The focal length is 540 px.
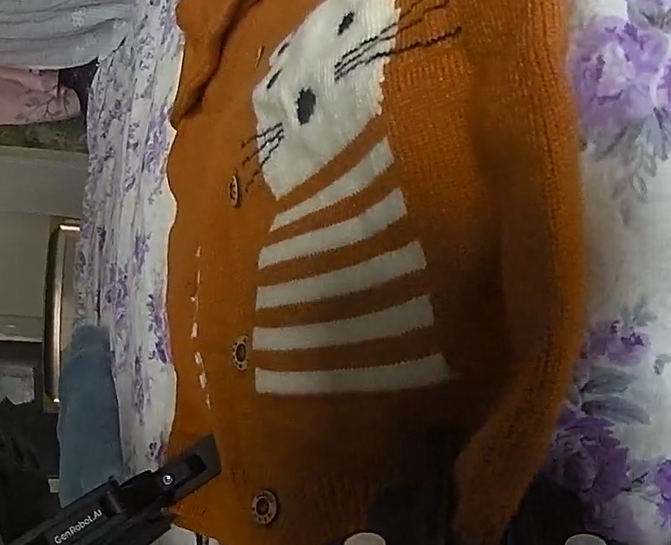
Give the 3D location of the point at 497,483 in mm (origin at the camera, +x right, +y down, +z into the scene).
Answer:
(26, 36, 82)

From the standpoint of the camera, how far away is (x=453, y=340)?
0.103 metres

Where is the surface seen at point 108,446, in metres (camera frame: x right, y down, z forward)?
(-0.246, 0.170, 0.504)

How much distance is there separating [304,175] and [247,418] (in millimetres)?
81

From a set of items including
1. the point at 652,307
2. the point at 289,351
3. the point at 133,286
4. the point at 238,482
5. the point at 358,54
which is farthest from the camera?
the point at 133,286

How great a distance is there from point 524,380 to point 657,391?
0.074 ft

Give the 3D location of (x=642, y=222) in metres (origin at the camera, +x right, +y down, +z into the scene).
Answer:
(0.047, -0.009, 0.073)

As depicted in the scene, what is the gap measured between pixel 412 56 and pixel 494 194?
3.9cm

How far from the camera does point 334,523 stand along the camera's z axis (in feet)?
0.463

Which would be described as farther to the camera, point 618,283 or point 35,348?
point 35,348

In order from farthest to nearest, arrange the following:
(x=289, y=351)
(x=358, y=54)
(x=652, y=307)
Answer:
(x=289, y=351) > (x=358, y=54) > (x=652, y=307)

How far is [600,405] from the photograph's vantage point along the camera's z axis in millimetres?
81

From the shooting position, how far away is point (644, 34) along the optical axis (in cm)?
7.3

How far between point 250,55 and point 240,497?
196mm

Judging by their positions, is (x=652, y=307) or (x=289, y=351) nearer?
(x=652, y=307)

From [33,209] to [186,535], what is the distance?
169.3cm

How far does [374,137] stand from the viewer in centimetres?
11.8

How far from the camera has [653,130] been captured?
71 millimetres

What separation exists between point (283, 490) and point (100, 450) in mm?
422

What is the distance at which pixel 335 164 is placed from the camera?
134 millimetres

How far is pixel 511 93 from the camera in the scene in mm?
85

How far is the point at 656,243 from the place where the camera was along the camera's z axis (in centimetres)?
7.2

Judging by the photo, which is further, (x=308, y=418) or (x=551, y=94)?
(x=308, y=418)
